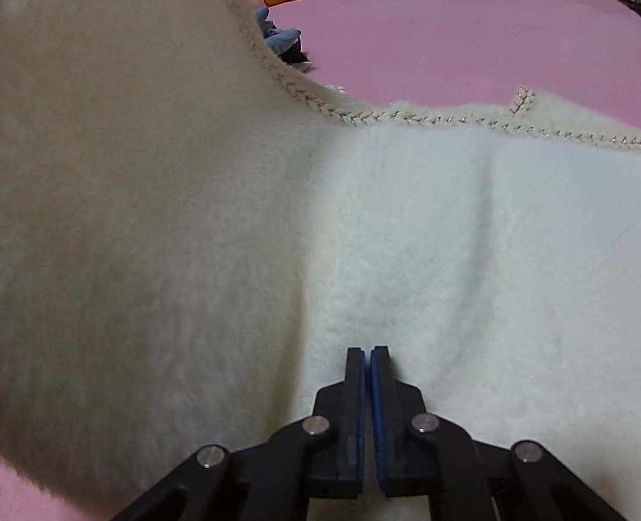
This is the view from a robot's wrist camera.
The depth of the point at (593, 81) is 229 mm.
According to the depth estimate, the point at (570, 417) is 85 mm from the camera.
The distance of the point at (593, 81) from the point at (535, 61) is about 74 mm.
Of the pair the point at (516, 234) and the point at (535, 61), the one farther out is the point at (535, 61).
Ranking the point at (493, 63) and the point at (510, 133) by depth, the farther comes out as the point at (493, 63).
